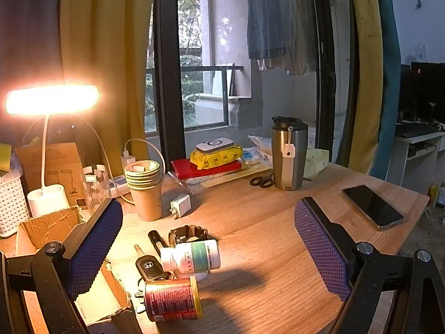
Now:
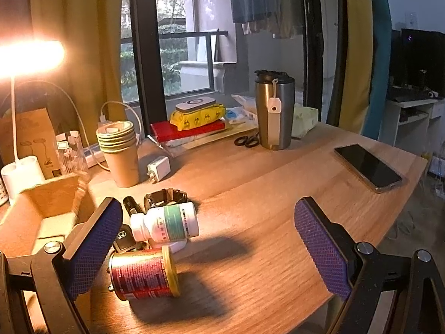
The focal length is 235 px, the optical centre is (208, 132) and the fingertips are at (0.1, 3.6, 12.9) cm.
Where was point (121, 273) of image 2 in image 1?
[154, 298]
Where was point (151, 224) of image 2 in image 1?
[180, 258]
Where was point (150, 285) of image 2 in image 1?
[178, 309]
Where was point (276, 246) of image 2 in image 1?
[286, 278]
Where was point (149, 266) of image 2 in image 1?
[179, 292]
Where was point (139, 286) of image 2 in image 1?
[169, 310]
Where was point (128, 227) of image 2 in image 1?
[154, 258]
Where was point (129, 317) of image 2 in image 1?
out of view
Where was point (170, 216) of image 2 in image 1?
[196, 251]
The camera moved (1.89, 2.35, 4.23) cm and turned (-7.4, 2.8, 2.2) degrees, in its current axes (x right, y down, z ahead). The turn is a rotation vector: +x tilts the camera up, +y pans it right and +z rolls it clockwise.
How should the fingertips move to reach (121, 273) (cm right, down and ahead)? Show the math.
Same point in image 1: (154, 298)
Lens distortion: too large to triangulate
Depth by eye ≈ 17.9 cm
Right of the camera ≈ -8.1 cm
Down from the camera ≈ 13.1 cm
Offset = (right, down, depth) − fingertips = (-8.1, 13.1, 17.9) − (0.1, 3.6, 12.9) = (-8.2, 9.5, 5.0) cm
If I closed now, would that point be between the fingertips? no
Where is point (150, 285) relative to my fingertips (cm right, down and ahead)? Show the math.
Same point in image 1: (178, 309)
Lens distortion: too large to triangulate
Depth by eye ≈ 17.9 cm
Right of the camera ≈ -5.4 cm
Down from the camera ≈ 14.2 cm
Offset = (right, down, depth) − fingertips = (-5.4, 14.2, 17.9) − (0.1, 3.6, 12.9) = (-5.5, 10.6, 5.0) cm
If I closed now, would that point be between the fingertips? no
